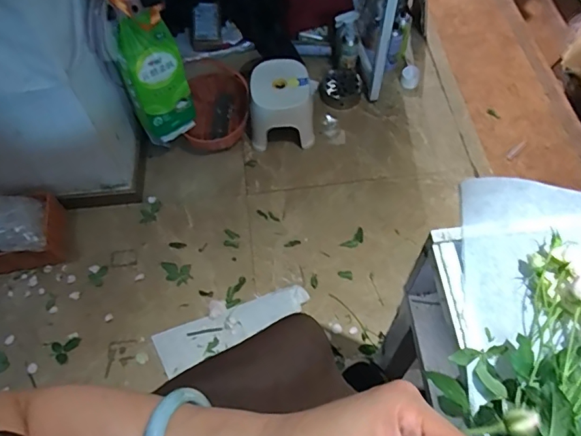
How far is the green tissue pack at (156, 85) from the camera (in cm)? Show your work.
Endpoints: (127, 16), (171, 141)
Real span ≈ 37.0 cm
Span in the image = sqrt((171 - 127)^2 + (141 - 16)^2) = 133 px
Focal length ≈ 470 px
Distance from the camera = focal length * real span / span in the image = 470 * 37.0 / 133 = 130.8 cm
